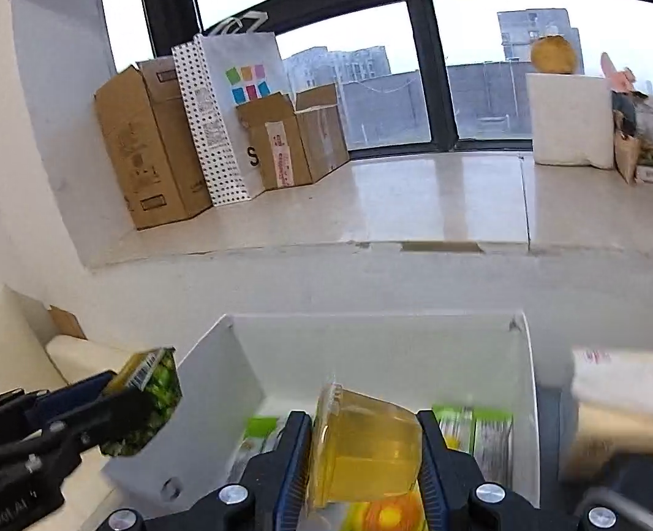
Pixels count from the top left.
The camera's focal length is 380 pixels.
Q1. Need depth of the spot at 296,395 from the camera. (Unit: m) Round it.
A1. The spot at 296,395 sits about 0.40 m away.

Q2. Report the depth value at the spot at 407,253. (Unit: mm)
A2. Close to 410 mm.

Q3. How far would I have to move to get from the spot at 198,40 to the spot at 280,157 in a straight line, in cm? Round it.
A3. My estimate is 33 cm.

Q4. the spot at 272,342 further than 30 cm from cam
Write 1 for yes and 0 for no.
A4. 1

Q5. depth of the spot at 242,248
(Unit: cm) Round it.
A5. About 53 cm from the camera.

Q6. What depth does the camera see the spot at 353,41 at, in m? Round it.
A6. Maybe 0.85 m.

